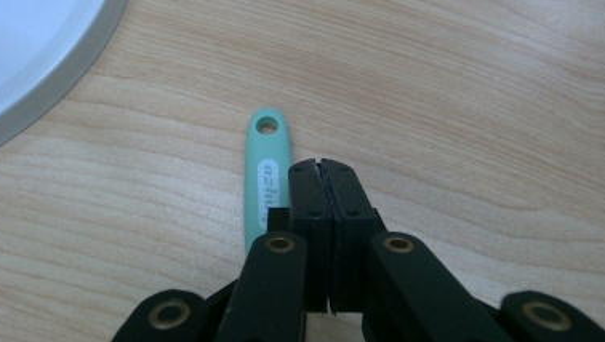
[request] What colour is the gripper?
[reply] Black
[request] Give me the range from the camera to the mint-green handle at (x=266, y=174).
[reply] The image puts the mint-green handle at (x=266, y=174) at a depth of 4.6 inches.
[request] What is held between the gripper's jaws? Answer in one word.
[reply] Nothing
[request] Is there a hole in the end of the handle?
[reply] Yes, there is.
